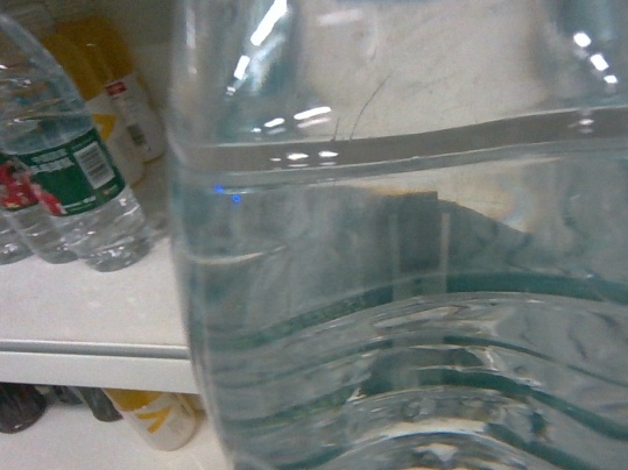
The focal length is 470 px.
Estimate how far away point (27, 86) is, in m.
0.318
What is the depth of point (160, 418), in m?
0.561
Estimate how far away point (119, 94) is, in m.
0.499
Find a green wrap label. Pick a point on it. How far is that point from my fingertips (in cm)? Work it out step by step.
Where the fingertips would meet: pixel (422, 375), depth ≈ 10.1 cm
Green wrap label: pixel (76, 177), depth ≈ 35.7 cm
Ahead = object depth - fingertip depth = 35.7 - 10.1 = 25.6 cm
Right of the fingertips ≈ -24.3 cm
Down from the fingertips ≈ -9.5 cm
Distance = √(ahead² + right² + down²) = √(25.6² + (-24.3)² + (-9.5)²) = 36.6 cm
